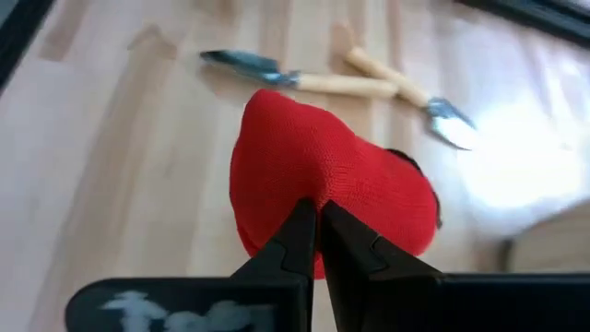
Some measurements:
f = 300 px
The span of the blade seen at (454, 127) along its longest direction is 67 mm.
The blade seen at (454, 127) has a depth from the camera of 306 mm.
